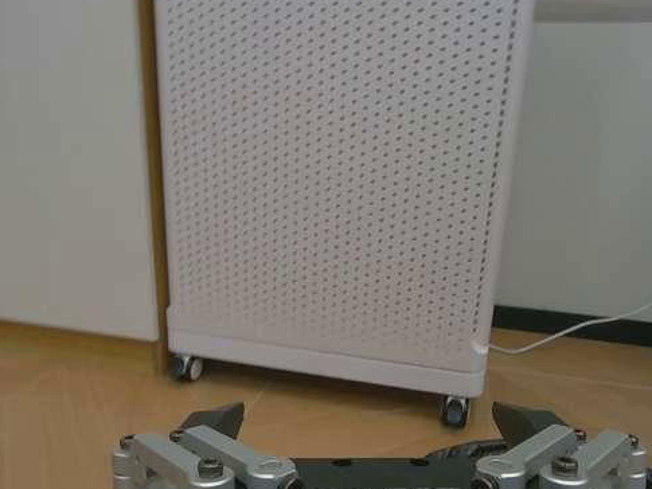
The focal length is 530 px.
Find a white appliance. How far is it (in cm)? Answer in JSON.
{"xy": [342, 96], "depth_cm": 75.3}
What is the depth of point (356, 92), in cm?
74.7
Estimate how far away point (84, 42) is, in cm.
81.1
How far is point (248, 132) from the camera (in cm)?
80.3
